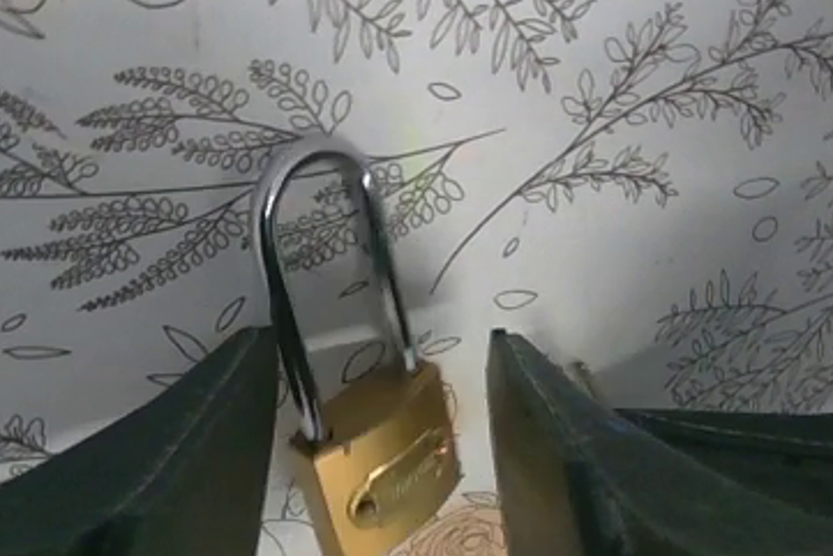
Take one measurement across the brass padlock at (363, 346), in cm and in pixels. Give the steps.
True size: about 2.4 cm
Edge pixels: (283, 363), (412, 337)
Apparent size = sqrt((412 - 283)^2 + (363 - 337)^2) = 132 px
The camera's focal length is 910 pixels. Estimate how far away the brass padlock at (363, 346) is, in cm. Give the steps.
Distance = focal length * true size / apparent size = 910 * 2.4 / 132 = 16.5 cm
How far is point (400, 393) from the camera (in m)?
0.156
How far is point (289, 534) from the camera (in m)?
0.172
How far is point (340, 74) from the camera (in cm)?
13.6
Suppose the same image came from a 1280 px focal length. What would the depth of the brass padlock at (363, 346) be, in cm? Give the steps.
Distance = focal length * true size / apparent size = 1280 * 2.4 / 132 = 23.3 cm
